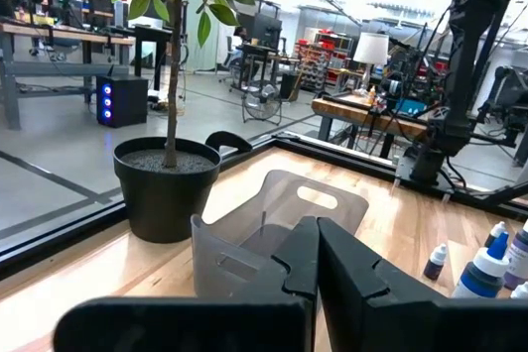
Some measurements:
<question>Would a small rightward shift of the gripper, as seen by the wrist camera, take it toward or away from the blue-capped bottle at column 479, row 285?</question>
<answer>toward</answer>
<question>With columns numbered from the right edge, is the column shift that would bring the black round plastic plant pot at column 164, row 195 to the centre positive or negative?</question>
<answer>negative</answer>
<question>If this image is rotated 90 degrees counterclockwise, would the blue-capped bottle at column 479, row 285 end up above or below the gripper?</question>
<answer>above</answer>
